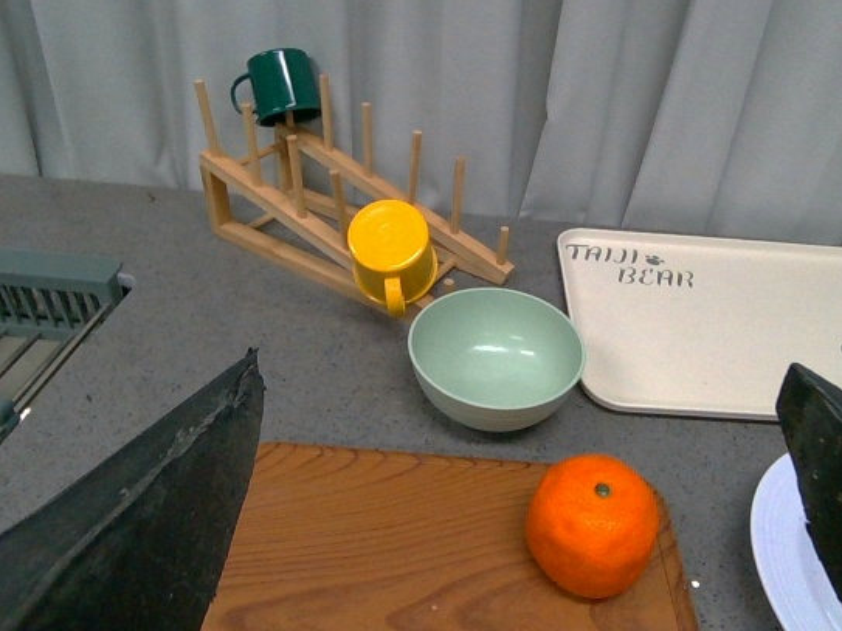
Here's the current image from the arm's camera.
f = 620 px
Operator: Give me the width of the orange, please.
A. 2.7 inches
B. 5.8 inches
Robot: A
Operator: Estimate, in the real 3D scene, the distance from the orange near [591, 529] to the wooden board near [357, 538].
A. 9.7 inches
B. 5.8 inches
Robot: B
